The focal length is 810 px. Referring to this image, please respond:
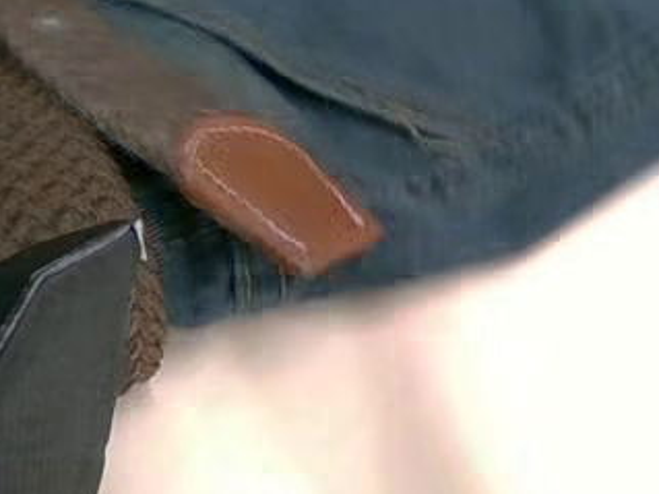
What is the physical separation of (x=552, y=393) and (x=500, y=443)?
1.6 centimetres

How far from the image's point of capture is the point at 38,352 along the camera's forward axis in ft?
0.245

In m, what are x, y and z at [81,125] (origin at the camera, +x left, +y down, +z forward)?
(0.044, -0.022, 0.148)

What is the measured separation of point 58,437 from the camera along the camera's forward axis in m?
0.081

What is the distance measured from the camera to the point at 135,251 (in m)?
0.099

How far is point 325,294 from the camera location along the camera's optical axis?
17.3 cm

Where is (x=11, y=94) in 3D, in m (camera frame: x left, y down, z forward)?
(0.058, -0.028, 0.152)

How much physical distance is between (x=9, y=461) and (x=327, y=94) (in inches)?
4.97

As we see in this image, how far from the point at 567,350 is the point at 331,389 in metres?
0.052

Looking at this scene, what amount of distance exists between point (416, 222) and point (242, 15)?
6.3 cm

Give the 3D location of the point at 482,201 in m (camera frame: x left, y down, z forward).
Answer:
(-0.034, -0.010, 0.182)

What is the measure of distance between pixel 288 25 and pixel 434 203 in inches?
2.15

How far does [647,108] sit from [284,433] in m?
0.119

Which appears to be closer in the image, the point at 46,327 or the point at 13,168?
the point at 46,327

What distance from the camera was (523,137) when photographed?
7.42 inches

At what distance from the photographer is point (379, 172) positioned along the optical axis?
0.178 meters

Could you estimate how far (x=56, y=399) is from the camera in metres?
0.080

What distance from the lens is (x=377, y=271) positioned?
17.3 cm

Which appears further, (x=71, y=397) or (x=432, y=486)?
(x=432, y=486)

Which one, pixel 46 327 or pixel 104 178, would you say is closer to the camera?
pixel 46 327

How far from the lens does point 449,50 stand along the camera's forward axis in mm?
196

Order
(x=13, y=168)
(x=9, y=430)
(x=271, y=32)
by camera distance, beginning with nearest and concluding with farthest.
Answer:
1. (x=9, y=430)
2. (x=13, y=168)
3. (x=271, y=32)

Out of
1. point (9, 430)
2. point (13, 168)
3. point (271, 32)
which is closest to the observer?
point (9, 430)
